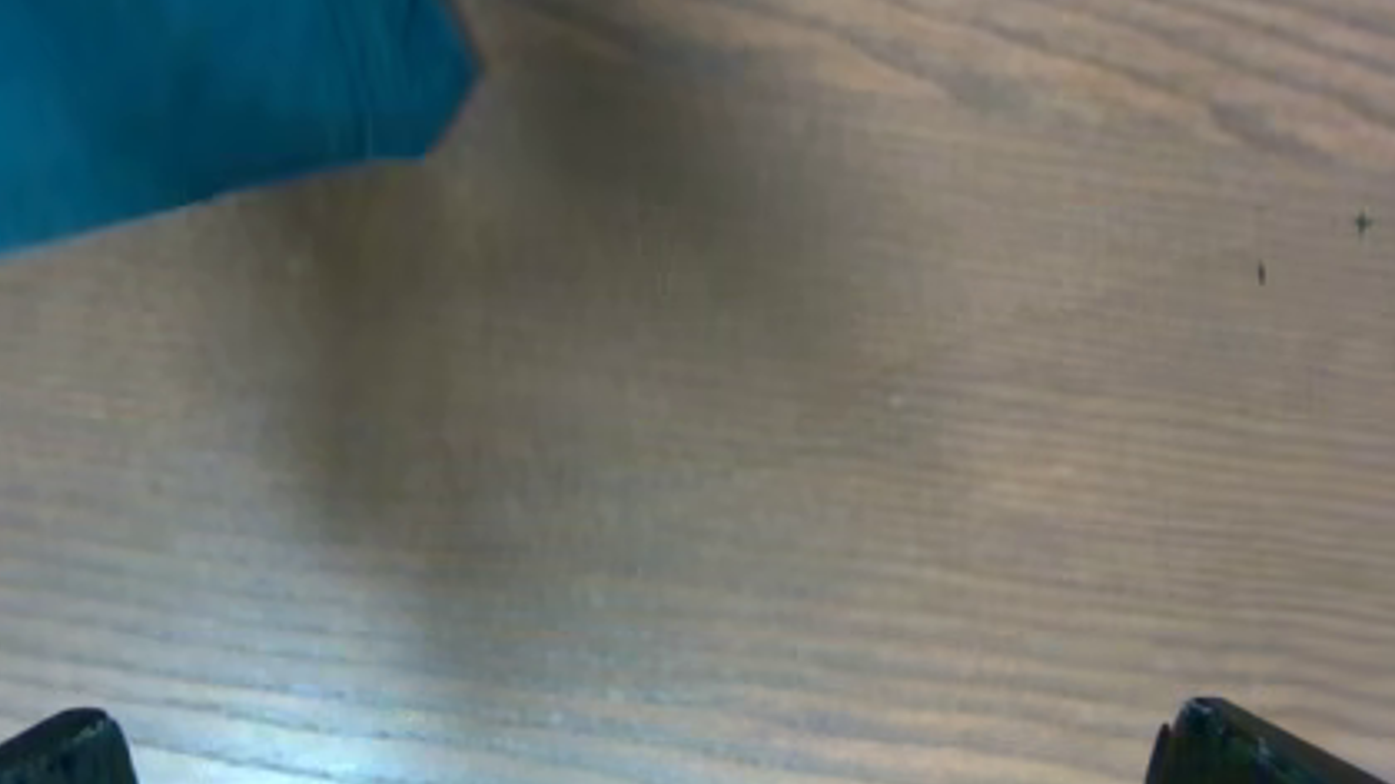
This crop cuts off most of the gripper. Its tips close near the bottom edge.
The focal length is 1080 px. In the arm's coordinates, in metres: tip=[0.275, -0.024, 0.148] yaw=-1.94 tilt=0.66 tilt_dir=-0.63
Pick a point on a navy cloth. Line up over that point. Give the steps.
Navy cloth: at (81, 28)
Spot straight below the gripper: (508, 645)
Gap right in the picture ~ -0.086 m
Gap up in the picture ~ 0.114 m
Picture right, in the arm's axes = (cos(yaw), sin(yaw)) = (cos(-1.94), sin(-1.94)) = (-0.361, -0.933)
Picture up, in the arm's axes = (-sin(yaw), cos(yaw)) = (0.933, -0.361)
Move = gap right * picture right + gap up * picture up = -0.086 * (-0.361, -0.933) + 0.114 * (0.933, -0.361) = (0.137, 0.039) m
New position = tip + move = (0.275, -0.024) + (0.137, 0.039) = (0.412, 0.015) m
Distance to move = sqrt(0.137**2 + 0.039**2) = 0.142 m
Already lined up (within 0.02 m)? 0.142 >= 0.02, so no
